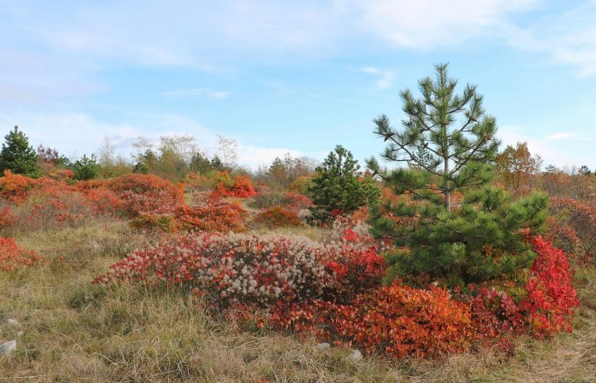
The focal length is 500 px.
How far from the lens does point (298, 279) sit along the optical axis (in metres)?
5.81

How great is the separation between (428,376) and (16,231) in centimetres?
981

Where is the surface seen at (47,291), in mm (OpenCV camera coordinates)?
(-3215, 1274, 6502)

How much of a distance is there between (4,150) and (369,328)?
21545 millimetres

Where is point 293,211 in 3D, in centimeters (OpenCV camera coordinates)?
(-12, 60, 1477)

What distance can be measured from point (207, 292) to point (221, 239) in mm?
1134

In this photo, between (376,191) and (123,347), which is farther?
(376,191)

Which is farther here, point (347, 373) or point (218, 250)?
point (218, 250)

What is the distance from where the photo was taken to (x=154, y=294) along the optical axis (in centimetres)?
571

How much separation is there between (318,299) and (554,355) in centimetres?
240

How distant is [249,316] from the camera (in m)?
5.20

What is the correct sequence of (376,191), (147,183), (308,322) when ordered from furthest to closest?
(147,183)
(376,191)
(308,322)

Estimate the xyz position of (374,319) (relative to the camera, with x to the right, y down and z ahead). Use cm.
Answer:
(72, 119, 471)

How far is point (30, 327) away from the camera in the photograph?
5.21 meters

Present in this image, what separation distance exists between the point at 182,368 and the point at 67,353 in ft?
3.66

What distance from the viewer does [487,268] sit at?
513 cm

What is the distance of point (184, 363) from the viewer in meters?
4.29

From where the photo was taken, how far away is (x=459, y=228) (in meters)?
4.95

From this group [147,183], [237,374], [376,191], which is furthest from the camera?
[147,183]

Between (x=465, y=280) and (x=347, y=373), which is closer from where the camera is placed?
(x=347, y=373)

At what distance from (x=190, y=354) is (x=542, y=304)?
11.5ft

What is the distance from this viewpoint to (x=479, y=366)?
14.6 feet

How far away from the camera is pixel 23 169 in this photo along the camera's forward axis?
21.4 m
